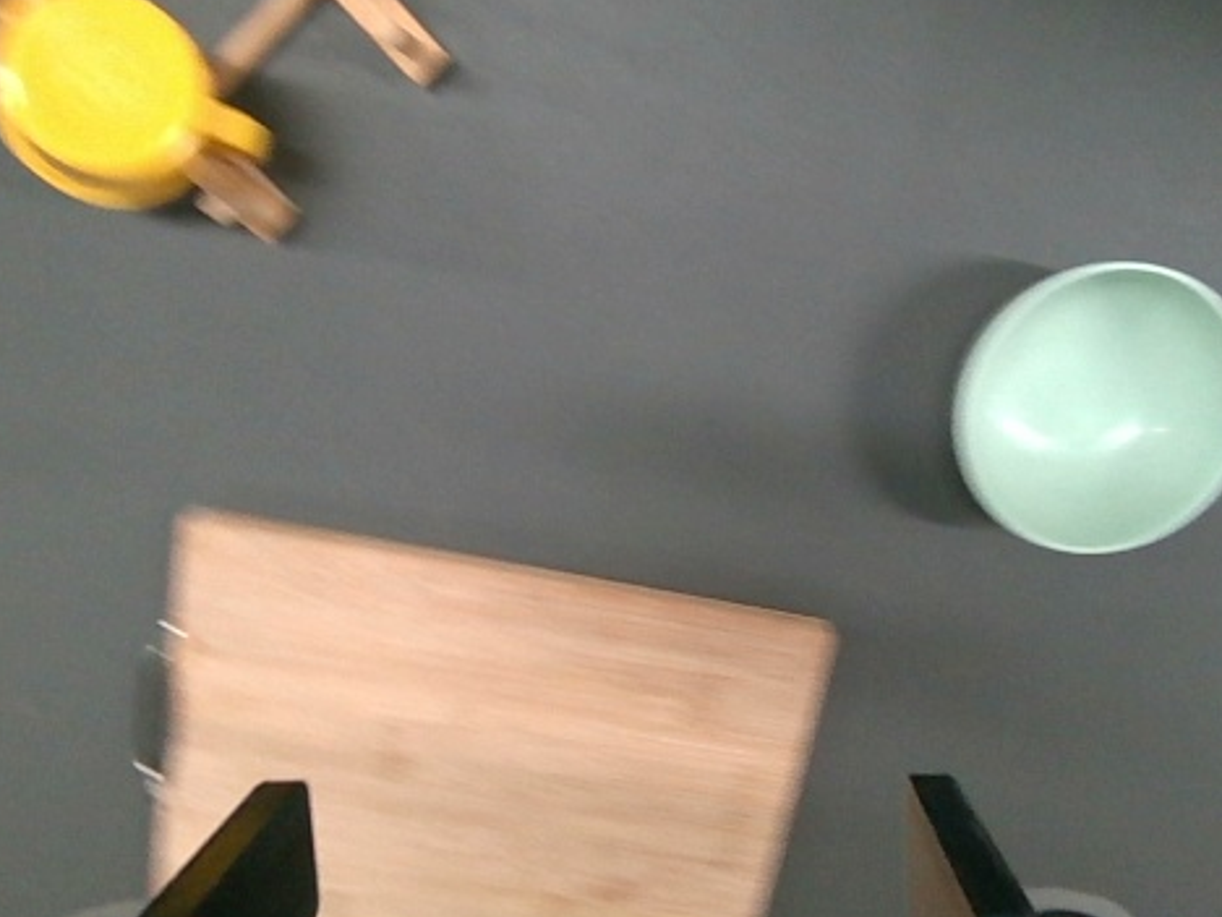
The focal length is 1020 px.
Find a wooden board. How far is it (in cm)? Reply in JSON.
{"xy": [554, 761], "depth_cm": 54.0}
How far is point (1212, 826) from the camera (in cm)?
57.8
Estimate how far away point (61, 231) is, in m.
0.470
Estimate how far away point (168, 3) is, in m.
0.444
